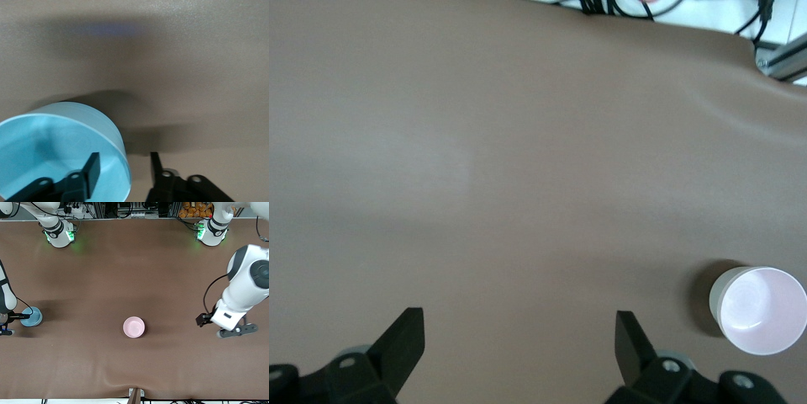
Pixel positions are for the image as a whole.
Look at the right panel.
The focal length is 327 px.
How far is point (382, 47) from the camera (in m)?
0.465
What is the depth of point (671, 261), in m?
0.479
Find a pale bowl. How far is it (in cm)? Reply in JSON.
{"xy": [758, 310], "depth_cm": 45.9}
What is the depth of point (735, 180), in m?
0.473
